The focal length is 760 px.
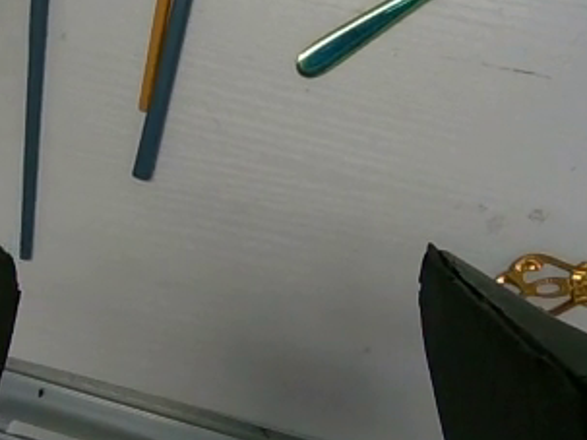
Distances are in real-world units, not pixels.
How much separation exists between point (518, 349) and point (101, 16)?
0.752 feet

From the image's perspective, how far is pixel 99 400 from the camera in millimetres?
318

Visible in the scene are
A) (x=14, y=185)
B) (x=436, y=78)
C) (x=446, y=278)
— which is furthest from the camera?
(x=14, y=185)

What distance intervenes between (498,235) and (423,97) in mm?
58

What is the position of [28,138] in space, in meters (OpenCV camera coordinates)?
(-0.105, -0.032, 0.292)

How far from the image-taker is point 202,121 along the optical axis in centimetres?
28.7

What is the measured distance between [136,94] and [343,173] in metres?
0.085

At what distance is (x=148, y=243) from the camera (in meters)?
0.298

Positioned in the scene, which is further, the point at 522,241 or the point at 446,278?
the point at 522,241

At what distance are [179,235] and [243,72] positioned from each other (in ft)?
0.223

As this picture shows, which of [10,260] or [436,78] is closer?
[10,260]

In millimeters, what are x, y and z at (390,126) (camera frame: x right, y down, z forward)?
(35, -35, 281)

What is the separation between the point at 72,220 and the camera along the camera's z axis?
0.299 metres

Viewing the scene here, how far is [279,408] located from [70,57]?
161 millimetres

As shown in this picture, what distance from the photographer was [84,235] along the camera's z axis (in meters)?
0.300

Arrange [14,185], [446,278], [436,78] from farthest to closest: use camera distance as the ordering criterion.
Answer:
[14,185] → [436,78] → [446,278]

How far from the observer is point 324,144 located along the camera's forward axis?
0.934 feet

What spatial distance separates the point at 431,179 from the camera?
28.4 cm

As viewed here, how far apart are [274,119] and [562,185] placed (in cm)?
10.8

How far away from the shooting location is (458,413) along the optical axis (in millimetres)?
127

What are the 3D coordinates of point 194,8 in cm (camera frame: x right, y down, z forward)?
(-3.7, -7.9, 27.9)

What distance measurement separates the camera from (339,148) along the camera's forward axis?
0.284 m

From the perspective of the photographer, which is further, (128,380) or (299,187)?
(128,380)
